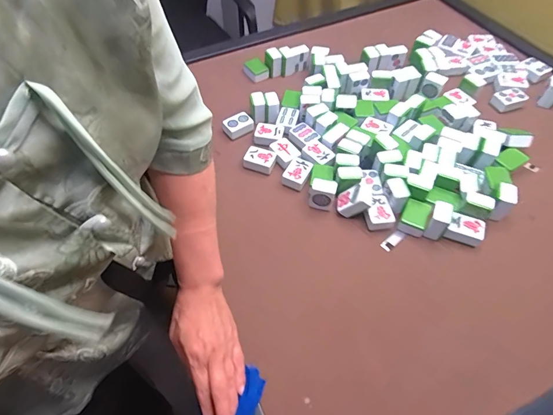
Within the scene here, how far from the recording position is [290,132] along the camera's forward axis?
2.295ft

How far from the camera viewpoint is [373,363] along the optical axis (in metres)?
0.55

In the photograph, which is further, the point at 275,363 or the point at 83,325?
the point at 275,363

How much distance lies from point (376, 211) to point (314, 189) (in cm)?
10.6

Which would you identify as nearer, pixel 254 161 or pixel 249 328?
pixel 249 328

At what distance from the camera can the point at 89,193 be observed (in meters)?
0.23

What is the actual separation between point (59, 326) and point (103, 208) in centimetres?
8.0

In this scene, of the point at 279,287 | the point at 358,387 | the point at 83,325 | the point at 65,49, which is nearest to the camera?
the point at 65,49

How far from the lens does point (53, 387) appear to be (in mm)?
365

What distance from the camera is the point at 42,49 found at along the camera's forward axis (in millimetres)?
182

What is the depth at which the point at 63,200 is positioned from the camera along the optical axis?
21.8cm

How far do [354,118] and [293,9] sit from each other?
112.7cm

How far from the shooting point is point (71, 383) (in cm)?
40.0

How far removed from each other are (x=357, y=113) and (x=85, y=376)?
624 millimetres

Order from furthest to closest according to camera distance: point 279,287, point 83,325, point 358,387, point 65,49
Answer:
point 279,287 > point 358,387 > point 83,325 > point 65,49

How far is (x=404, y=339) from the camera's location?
553 millimetres

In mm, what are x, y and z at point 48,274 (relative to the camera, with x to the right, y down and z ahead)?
(-137, 40, 208)

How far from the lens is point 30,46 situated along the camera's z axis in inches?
6.93

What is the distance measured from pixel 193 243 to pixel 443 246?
0.40m

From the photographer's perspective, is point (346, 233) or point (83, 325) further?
point (346, 233)

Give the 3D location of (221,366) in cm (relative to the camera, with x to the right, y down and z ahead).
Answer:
(-6.7, 19.1, 43.6)

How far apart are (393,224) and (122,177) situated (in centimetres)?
45.8

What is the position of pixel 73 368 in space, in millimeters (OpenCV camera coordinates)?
(-229, 181, 394)
